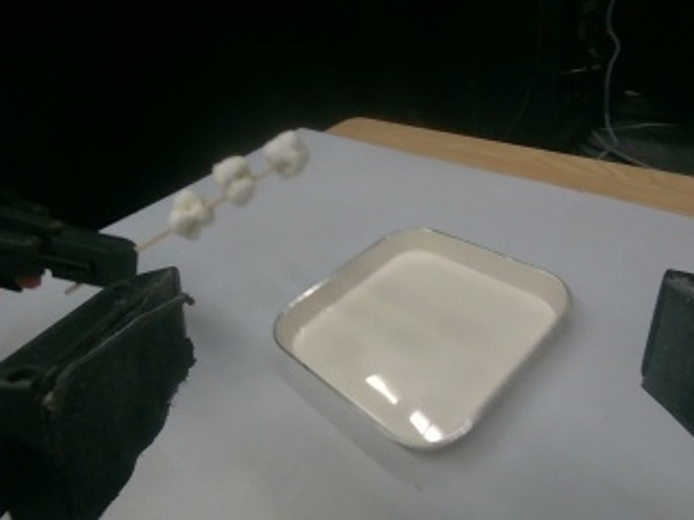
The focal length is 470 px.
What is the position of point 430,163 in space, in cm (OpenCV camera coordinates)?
(8.9, -10.2, 49.6)

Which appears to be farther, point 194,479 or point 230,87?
point 230,87

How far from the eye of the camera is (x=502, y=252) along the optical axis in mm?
353

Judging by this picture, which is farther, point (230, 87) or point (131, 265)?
point (230, 87)

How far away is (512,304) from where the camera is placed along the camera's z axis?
11.97 inches

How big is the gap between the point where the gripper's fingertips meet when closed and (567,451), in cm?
16.8

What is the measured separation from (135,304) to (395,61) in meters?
1.532

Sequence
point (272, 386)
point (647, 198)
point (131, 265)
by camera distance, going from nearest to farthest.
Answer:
point (131, 265), point (272, 386), point (647, 198)

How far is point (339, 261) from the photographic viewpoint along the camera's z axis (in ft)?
1.281

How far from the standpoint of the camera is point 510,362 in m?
0.268

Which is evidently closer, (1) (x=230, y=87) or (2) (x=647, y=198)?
(2) (x=647, y=198)

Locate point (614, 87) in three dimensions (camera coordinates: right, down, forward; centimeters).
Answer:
(99.7, -64.2, 170.6)

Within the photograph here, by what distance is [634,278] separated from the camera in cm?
30.2

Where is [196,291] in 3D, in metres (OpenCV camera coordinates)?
(-0.125, 0.026, 0.398)

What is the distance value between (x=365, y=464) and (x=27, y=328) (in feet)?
1.072

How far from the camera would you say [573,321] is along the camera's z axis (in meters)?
0.285

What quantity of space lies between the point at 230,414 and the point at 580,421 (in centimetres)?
19.5

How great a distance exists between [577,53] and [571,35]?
3.75 inches

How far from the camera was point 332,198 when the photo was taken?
481 mm

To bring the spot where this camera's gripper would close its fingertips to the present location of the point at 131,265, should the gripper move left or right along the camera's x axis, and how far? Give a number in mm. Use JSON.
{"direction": "left", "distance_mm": 126}

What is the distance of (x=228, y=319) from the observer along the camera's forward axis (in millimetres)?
359

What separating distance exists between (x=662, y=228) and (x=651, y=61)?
1550 mm

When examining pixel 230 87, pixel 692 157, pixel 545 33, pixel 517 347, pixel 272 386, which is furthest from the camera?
pixel 692 157

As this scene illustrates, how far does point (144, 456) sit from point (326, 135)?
45.4 centimetres

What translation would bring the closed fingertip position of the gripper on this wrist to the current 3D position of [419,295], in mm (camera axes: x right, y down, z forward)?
(38, 19, 220)

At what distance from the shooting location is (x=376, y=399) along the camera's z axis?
26.9 centimetres

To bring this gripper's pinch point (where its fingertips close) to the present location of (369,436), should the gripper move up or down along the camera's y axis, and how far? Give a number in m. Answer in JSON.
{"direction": "down", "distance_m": 0.089}
